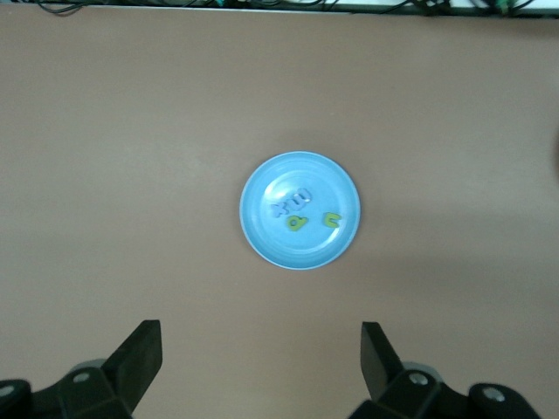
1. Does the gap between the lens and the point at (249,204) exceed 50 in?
no
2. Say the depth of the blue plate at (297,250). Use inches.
23.3
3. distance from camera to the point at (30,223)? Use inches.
24.7
